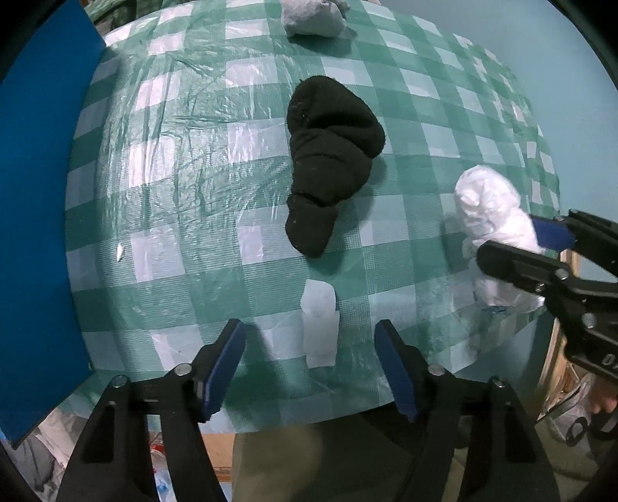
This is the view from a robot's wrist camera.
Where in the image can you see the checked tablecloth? (425, 128)
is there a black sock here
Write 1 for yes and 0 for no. 1
